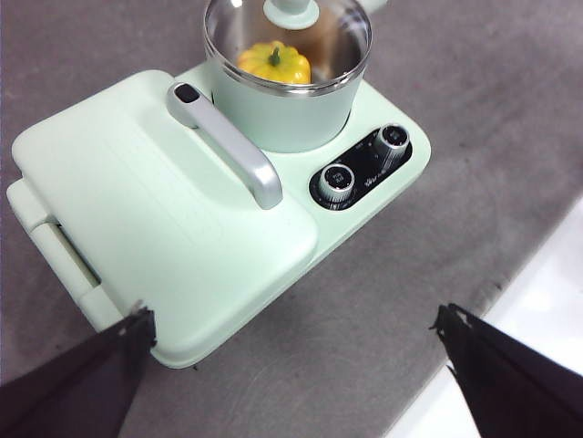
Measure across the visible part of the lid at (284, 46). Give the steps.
Actual span ~ 14.7 cm
Opposite edges: (206, 46), (369, 46)
Span in pixels = 369 - 206 = 163 px
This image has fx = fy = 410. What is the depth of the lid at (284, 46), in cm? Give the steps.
Depth = focal length * actual span / span in pixels = 410 * 14.7 / 163 = 37.0 cm
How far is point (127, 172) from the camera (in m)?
0.360
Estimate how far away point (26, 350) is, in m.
0.367
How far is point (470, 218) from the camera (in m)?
0.481
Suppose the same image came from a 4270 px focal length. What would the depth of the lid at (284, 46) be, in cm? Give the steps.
Depth = focal length * actual span / span in pixels = 4270 * 14.7 / 163 = 385.1 cm
